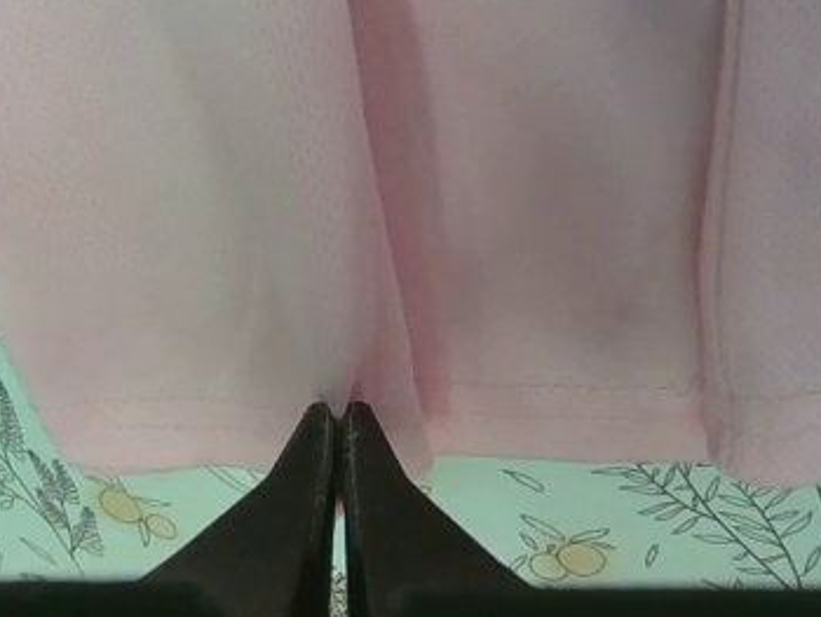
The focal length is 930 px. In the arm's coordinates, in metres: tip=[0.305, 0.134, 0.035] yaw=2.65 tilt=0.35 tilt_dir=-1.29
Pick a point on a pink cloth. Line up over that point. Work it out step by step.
Pink cloth: pixel (303, 66)
Where the gripper would land: (366, 349)
Offset right in the picture ≈ -0.006 m
Offset up in the picture ≈ 0.056 m
Picture right, in the arm's axes = (cos(yaw), sin(yaw)) = (cos(2.65), sin(2.65)) = (-0.882, 0.472)
Picture up, in the arm's axes = (-sin(yaw), cos(yaw)) = (-0.472, -0.882)
Move = offset right × picture right + offset up × picture up = -0.006 × (-0.882, 0.472) + 0.056 × (-0.472, -0.882) = (-0.021, -0.052) m
New position = tip + move = (0.305, 0.134) + (-0.021, -0.052) = (0.284, 0.082) m
Distance to move = √((-0.021)² + (-0.052)²) = 0.056 m
Already lined up (within 0.02 m)? 0.056 ≥ 0.02, so no
